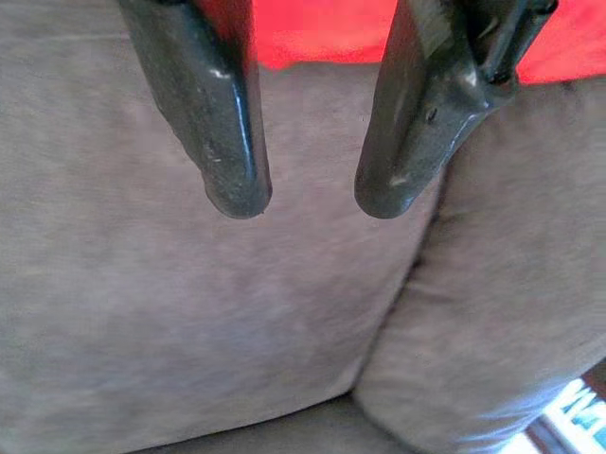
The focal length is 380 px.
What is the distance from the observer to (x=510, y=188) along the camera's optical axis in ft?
1.088

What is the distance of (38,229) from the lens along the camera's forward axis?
27.6cm

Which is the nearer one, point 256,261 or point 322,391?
point 256,261

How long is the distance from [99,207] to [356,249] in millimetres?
234

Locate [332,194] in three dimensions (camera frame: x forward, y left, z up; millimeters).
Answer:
(342, -25, 28)

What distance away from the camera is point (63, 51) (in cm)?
25.9

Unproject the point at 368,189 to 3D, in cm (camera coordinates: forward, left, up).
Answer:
(9.1, -1.5, 0.9)

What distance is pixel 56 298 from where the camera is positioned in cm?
30.5

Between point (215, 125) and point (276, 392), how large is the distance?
0.500 meters

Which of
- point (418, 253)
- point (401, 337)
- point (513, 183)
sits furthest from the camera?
point (401, 337)

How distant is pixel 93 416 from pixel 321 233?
0.323 metres

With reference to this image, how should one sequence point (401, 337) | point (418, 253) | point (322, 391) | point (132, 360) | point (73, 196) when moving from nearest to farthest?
point (73, 196), point (132, 360), point (418, 253), point (401, 337), point (322, 391)

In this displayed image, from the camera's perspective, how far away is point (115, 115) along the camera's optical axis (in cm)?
26.8

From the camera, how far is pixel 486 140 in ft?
1.107

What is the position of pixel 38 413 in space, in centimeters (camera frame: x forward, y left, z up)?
(38.3, 27.3, -19.3)

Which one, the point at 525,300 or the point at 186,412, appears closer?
the point at 525,300

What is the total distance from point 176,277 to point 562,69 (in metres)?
0.344

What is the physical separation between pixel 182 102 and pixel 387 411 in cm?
60.6

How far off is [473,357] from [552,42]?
33.9 cm

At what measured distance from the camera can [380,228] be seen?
384mm

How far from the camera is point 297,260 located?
1.191 feet

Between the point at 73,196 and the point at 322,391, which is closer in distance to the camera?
the point at 73,196

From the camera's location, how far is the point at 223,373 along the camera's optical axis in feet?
1.404
